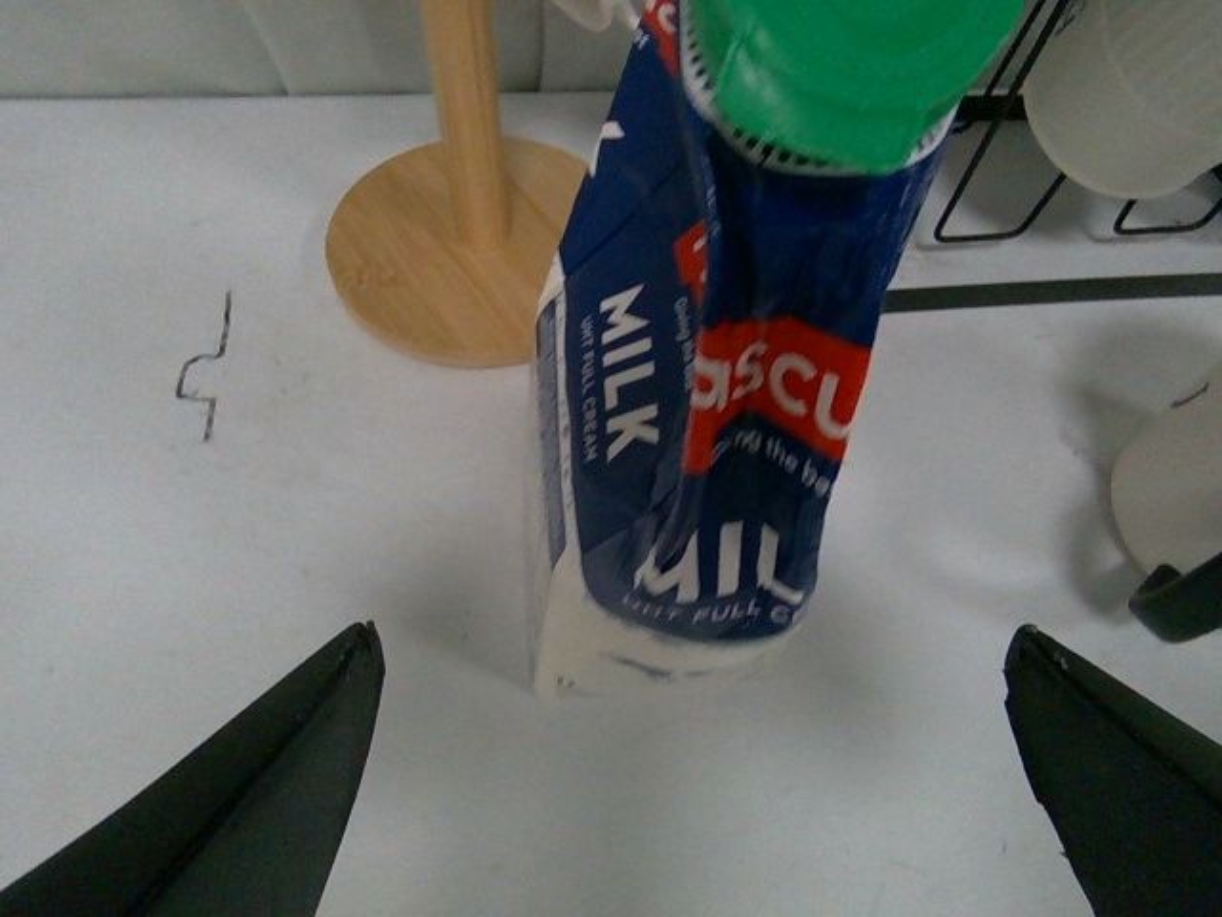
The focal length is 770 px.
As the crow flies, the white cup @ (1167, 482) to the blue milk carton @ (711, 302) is 23.6 centimetres.
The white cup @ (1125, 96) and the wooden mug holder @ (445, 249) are 24.0 centimetres apart.
